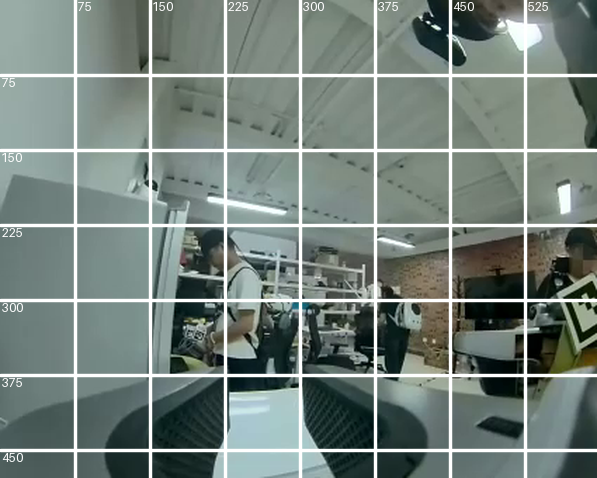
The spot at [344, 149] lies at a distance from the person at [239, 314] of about 2.2 m.
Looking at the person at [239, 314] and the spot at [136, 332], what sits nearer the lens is the spot at [136, 332].
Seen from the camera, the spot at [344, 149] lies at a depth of 2.5 m.
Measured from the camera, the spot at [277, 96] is 1.8 m away.
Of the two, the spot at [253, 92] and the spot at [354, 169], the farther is the spot at [354, 169].
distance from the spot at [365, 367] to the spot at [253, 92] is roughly 4.4 m
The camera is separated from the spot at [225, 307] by 1.3 m.
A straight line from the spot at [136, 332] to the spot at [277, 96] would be 2.1 m long.
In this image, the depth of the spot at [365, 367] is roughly 3.5 m.
